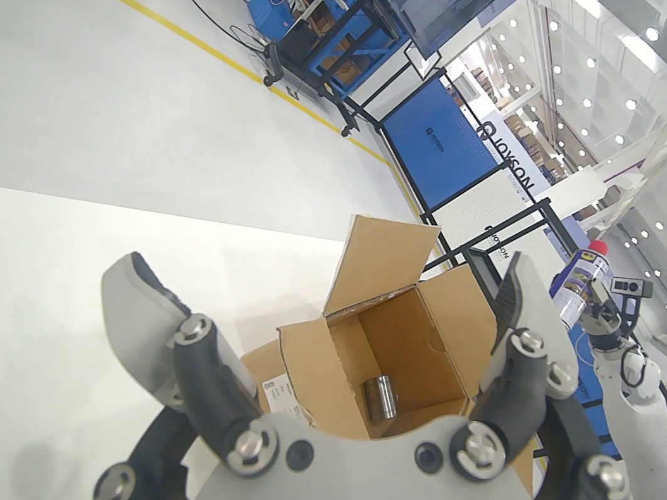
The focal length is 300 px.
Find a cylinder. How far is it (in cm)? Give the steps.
Position in the image: (381, 397)
Endpoints: (365, 402), (395, 397)
Size in the image = sqrt((395 - 365)^2 + (402 - 397)^2) = 30 px
Actual size ≈ 5.7 cm
Distance from the camera = focal length * actual size / size in the image = 300 * 5.7 / 30 = 57.0 cm
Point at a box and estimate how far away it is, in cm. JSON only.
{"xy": [433, 308], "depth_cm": 58.6}
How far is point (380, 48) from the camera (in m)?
2.999
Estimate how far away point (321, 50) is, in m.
2.647
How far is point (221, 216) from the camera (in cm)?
140.0
